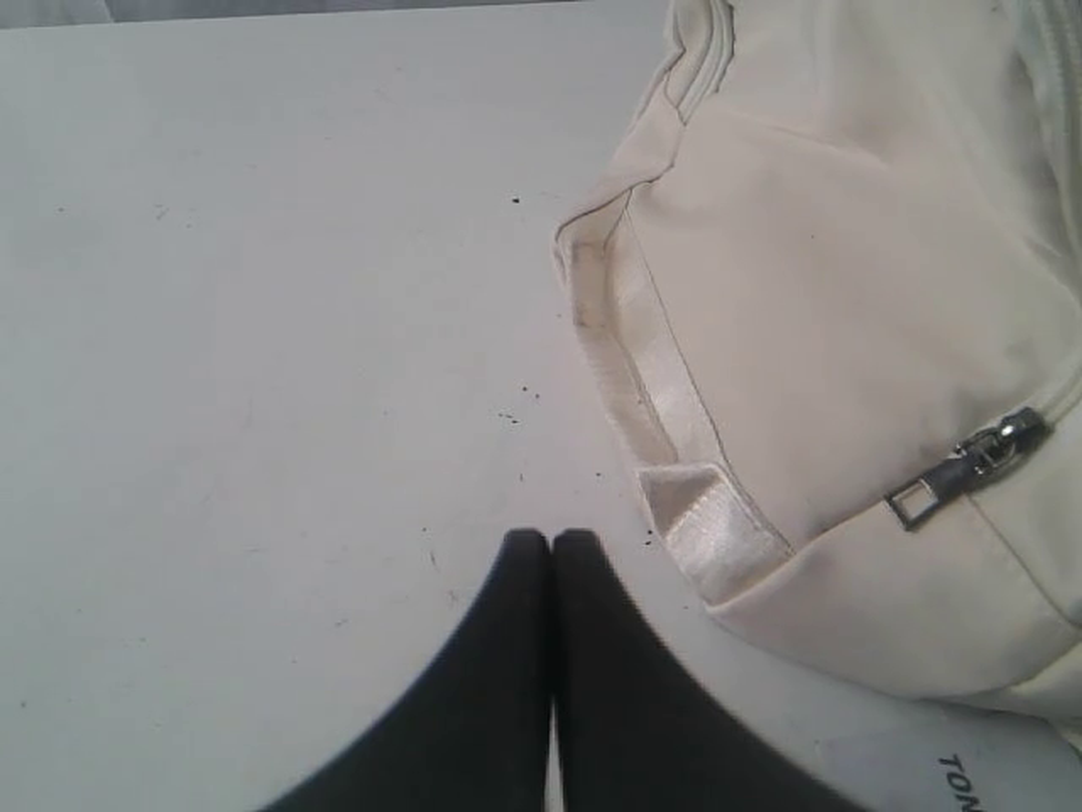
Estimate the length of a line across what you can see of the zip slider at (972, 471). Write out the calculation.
Physical size: about 1.1 cm
Edge pixels: (957, 447), (981, 486)
Apparent size = sqrt((981 - 957)^2 + (486 - 447)^2) = 46 px
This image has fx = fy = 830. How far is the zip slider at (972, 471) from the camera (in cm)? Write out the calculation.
Distance from the camera = focal length * physical size / apparent size = 830 * 1.1 / 46 = 19.8 cm
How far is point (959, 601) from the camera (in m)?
0.204
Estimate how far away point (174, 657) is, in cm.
25.5
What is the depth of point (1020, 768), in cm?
22.3
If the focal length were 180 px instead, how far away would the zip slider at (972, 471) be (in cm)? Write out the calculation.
Distance from the camera = focal length * physical size / apparent size = 180 * 1.1 / 46 = 4.3 cm
